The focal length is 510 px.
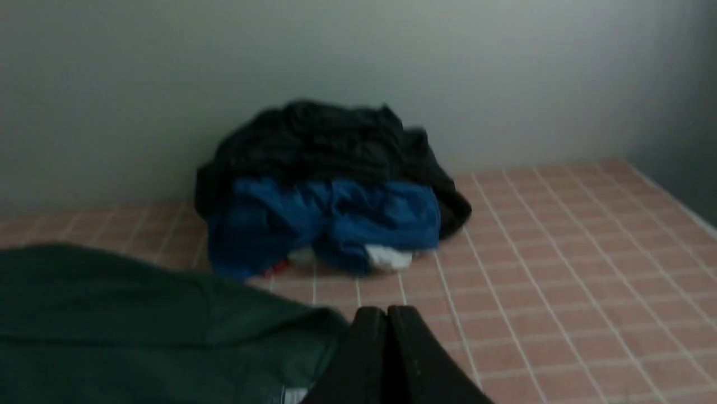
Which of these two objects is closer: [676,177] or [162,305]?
[162,305]

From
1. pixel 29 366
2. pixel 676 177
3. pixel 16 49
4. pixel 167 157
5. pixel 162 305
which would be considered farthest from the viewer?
pixel 676 177

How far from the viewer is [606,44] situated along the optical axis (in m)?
0.693

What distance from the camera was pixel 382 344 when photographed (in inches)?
3.83

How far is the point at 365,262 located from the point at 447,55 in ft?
1.005

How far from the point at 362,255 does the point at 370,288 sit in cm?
5.6

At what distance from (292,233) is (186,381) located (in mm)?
174

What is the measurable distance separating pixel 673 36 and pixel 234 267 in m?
0.656

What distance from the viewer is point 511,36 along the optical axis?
0.671m

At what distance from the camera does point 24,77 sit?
63.6 centimetres

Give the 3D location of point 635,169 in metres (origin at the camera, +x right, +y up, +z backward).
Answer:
(0.418, 0.065, -0.803)

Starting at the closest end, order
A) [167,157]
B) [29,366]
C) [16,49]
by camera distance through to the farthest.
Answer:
[29,366] < [16,49] < [167,157]

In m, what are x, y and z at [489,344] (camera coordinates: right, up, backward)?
(0.119, -0.132, -0.505)

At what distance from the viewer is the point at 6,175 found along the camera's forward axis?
0.715 m

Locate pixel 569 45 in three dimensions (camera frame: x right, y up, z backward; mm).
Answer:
(270, 223, -688)

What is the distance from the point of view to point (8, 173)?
713mm

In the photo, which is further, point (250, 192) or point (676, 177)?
point (676, 177)

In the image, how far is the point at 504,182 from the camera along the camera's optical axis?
78.6 cm

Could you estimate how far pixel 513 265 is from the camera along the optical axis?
24.26 inches

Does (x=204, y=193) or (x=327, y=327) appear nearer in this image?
(x=327, y=327)

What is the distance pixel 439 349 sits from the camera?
0.094m

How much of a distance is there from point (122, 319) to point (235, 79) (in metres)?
0.321

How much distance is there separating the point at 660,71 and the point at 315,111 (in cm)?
49.9
